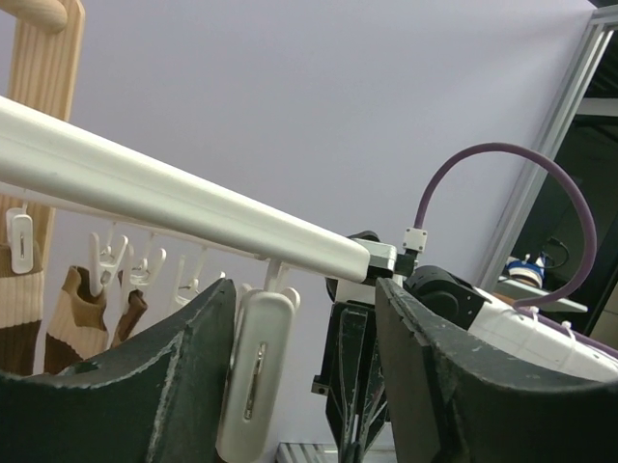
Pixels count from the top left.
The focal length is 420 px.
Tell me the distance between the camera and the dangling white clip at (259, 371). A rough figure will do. 13 cm
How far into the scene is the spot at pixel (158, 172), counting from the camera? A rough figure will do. 9 cm
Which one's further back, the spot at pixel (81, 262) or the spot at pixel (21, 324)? The spot at pixel (81, 262)
